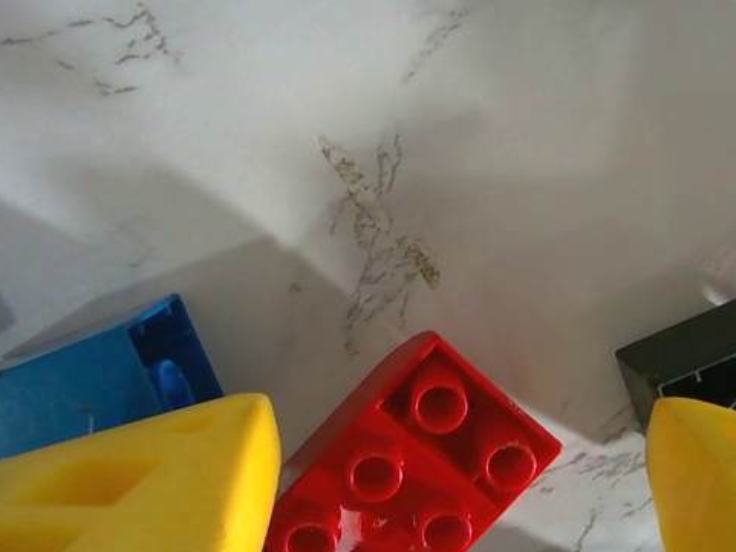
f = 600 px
### In a selfie-style mirrored version of this photo, is the blue lego located at (92, 376) on the left side?
A. yes B. no
B

### Scanning the image right to left, which of the blue lego located at (92, 376) or the red lego located at (421, 457) would the arm reach last?
A. the blue lego B. the red lego
A

